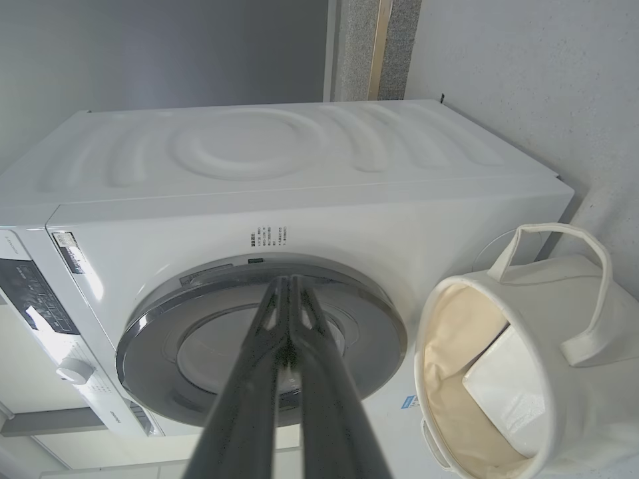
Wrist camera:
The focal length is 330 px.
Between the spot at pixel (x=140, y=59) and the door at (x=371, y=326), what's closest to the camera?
The door at (x=371, y=326).
